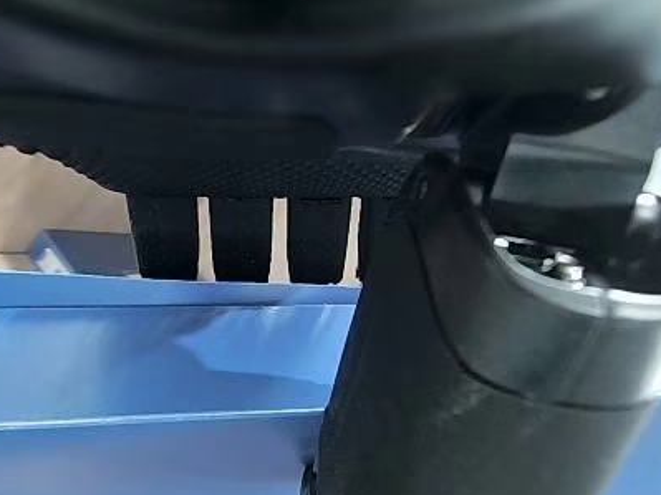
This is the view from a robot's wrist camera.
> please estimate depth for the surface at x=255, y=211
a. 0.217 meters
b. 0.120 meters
b. 0.120 meters
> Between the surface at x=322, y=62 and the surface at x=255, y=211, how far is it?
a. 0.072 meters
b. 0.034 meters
a. 0.072 meters
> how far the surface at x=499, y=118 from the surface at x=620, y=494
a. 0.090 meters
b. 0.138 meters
b. 0.138 meters
